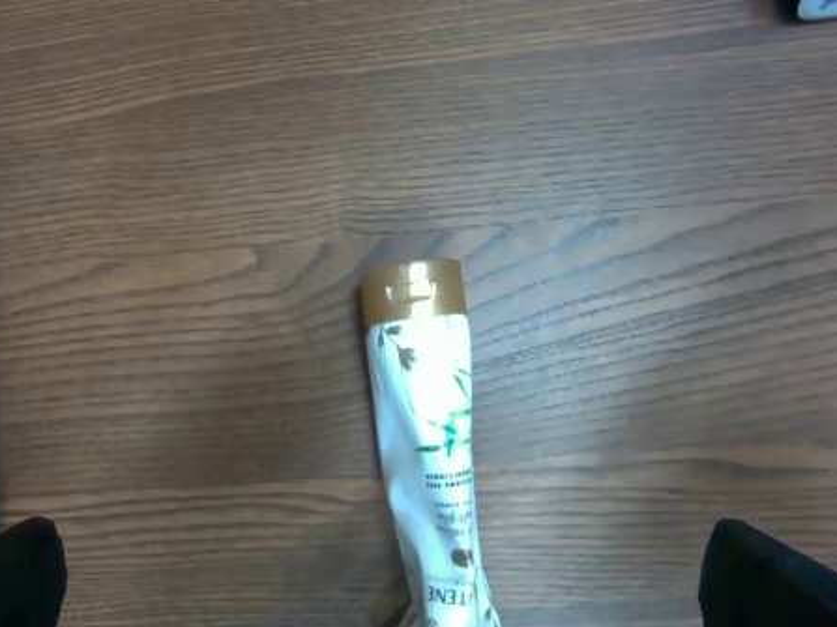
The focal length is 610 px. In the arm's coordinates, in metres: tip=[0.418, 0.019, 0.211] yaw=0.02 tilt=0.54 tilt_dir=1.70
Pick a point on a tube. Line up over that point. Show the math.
Tube: at (429, 466)
Spot straight below the gripper: (394, 447)
Error right in the picture ≈ 0.016 m
Error up in the picture ≈ -0.006 m
Picture right, in the arm's axes = (cos(yaw), sin(yaw)) = (cos(0.02), sin(0.02)) = (1.000, 0.020)
Picture up, in the arm's axes = (-sin(yaw), cos(yaw)) = (-0.020, 1.000)
Move = error right × picture right + error up × picture up = 0.016 × (1.000, 0.020) + (-0.006) × (-0.020, 1.000) = (0.016, -0.006) m
Goal = tip + move = (0.418, 0.019) + (0.016, -0.006) = (0.434, 0.013) m
Distance to move = √(0.016² + (-0.006)²) = 0.017 m
Lined up to begin with (within 0.02 m)? 0.017 < 0.02, so yes
